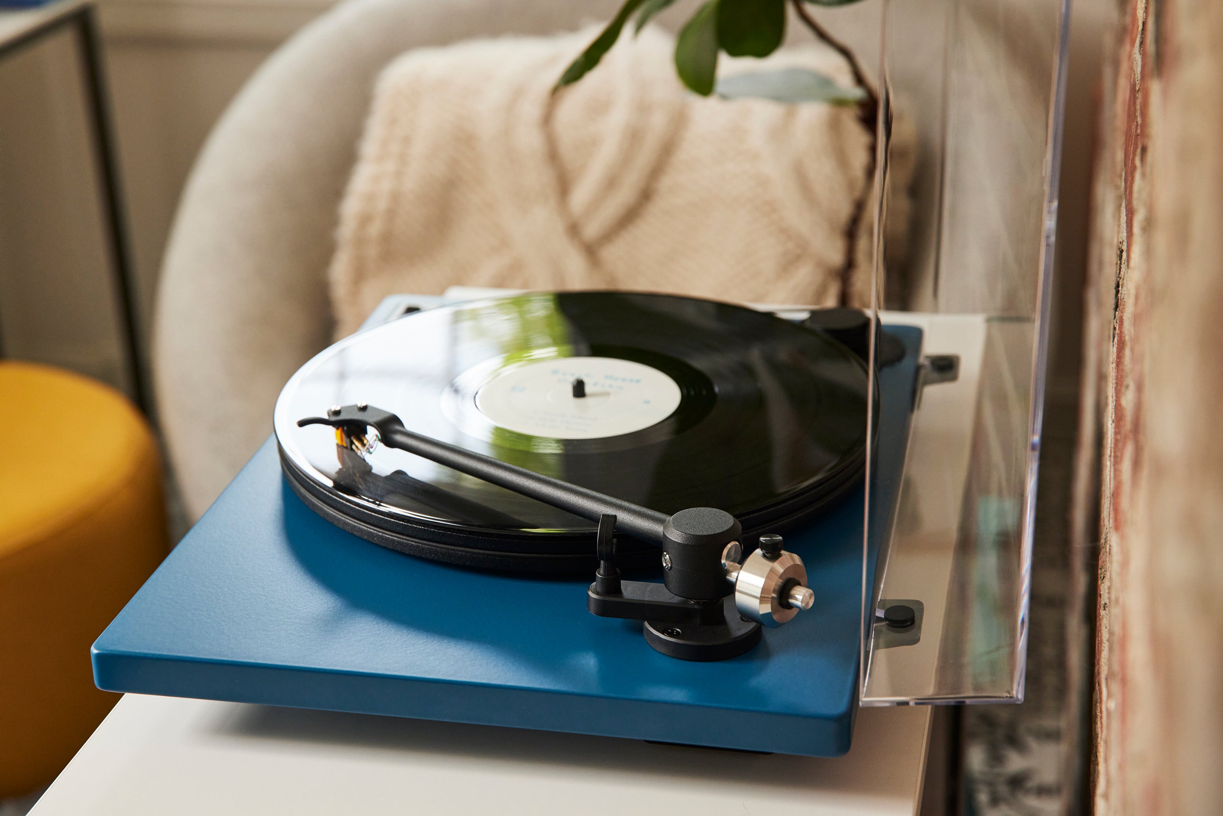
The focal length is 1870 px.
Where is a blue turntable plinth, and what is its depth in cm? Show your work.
Location: (484, 626)
Edges: (111, 626), (858, 632)
Apparent span = √((858 − 111)² + (632 − 626)²) = 747 px
Actual span ≈ 32.3 cm
Depth = focal length × actual span / apparent span = 1870 × 32.3 / 747 = 80.9 cm
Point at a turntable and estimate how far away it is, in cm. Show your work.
Location: (553, 525)
Edges: (106, 629), (902, 470)
Apparent span = √((902 − 106)² + (629 − 470)²) = 812 px
Actual span ≈ 37.3 cm
Depth = focal length × actual span / apparent span = 1870 × 37.3 / 812 = 85.9 cm
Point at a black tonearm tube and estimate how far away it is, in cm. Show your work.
Location: (686, 538)
Edges: (308, 417), (789, 619)
Apparent span = √((789 − 308)² + (619 − 417)²) = 522 px
Actual span ≈ 22.2 cm
Depth = focal length × actual span / apparent span = 1870 × 22.2 / 522 = 79.5 cm
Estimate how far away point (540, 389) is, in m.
0.999
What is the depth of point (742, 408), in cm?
96.9
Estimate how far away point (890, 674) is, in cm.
76.5
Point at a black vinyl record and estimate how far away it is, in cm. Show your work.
Location: (603, 439)
Edges: (280, 439), (862, 405)
Apparent span = √((862 − 280)² + (439 − 405)²) = 583 px
Actual span ≈ 30.1 cm
Depth = focal length × actual span / apparent span = 1870 × 30.1 / 583 = 96.5 cm
